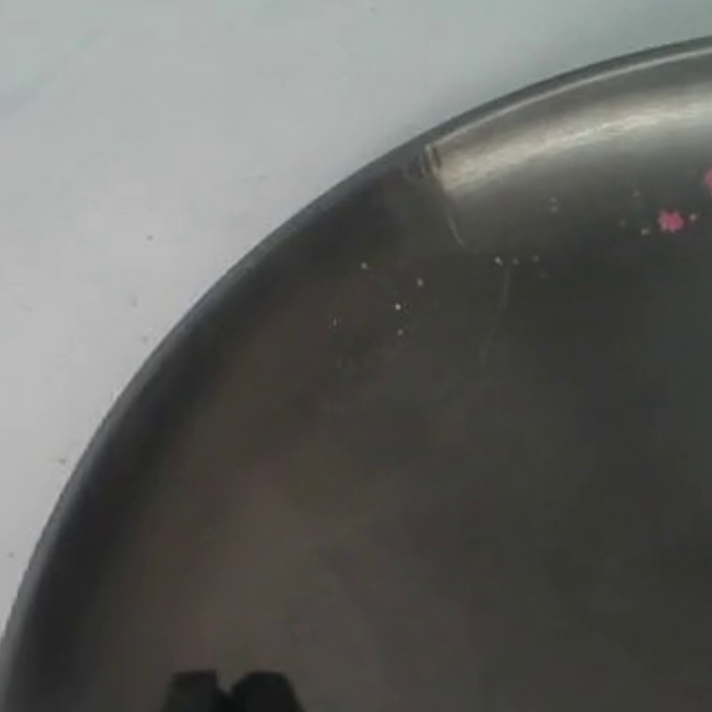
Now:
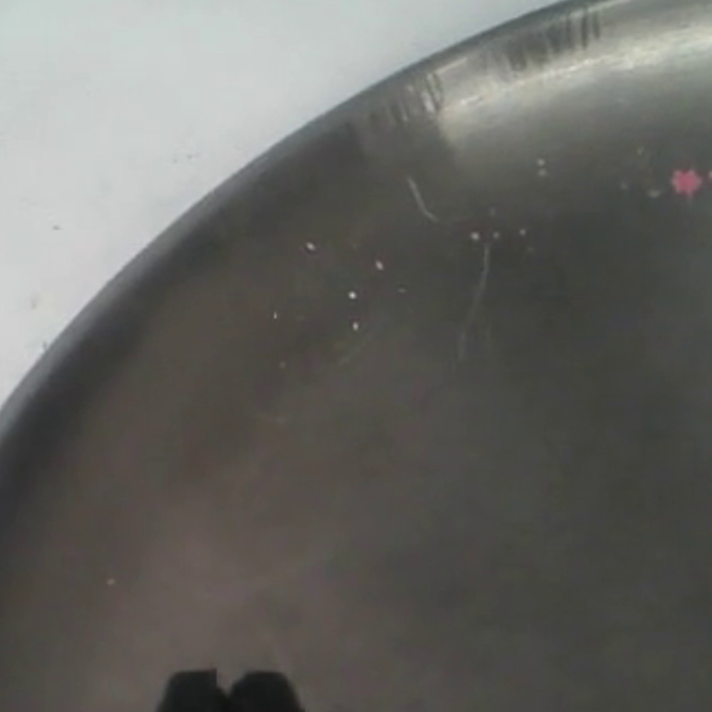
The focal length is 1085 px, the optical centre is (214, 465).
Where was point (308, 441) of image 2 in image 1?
[360, 427]
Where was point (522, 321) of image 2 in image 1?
[535, 334]
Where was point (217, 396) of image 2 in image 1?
[288, 390]
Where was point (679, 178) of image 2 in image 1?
[665, 218]
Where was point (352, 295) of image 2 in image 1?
[398, 307]
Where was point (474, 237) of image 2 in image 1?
[497, 262]
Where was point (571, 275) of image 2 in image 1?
[576, 296]
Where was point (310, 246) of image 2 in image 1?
[365, 267]
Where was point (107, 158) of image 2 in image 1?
[191, 176]
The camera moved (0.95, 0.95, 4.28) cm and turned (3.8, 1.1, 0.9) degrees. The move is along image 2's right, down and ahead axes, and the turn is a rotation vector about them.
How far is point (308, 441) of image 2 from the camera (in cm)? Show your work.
Match in image 1: (360, 427)
Lens distortion: small
With the camera's turn undone = (360, 427) rotated by (-3.8, -1.1, -0.9) degrees = (339, 497)
Parallax in y = 497 − 441 = 56 px
Pixels from centre = 497 − 465 = 32 px
Depth = (focal length × move down − pixels from centre × move ahead) / parallax = (1085 × 0.95 − 32 × 4.28) / 56 = (1030.75 − 136.96) / 56 = 893.79 / 56 = 16.0 cm
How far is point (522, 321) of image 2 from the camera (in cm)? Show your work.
Match in image 1: (535, 334)
Lens distortion: small
With the camera's turn undone = (535, 334) rotated by (-3.8, -1.1, -0.9) degrees = (509, 402)
Parallax in y = 402 − 321 = 81 px
Pixels from centre = 402 − 465 = -63 px
Depth = (focal length × move down − pixels from centre × move ahead) / parallax = (1085 × 0.95 − (-63) × 4.28) / 81 = (1030.75 − (-269.64)) / 81 = 1300.39 / 81 = 16.1 cm
